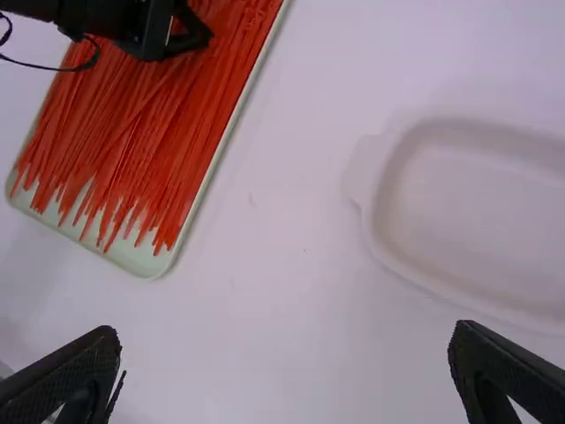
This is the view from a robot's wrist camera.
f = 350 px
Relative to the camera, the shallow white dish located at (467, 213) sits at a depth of 297 millimetres.
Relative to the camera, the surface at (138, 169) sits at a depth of 387 millimetres.
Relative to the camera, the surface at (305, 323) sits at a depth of 320 millimetres.
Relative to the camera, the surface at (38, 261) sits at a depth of 410 millimetres.
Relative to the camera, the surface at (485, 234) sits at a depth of 290 millimetres.
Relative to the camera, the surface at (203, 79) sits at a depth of 378 millimetres.
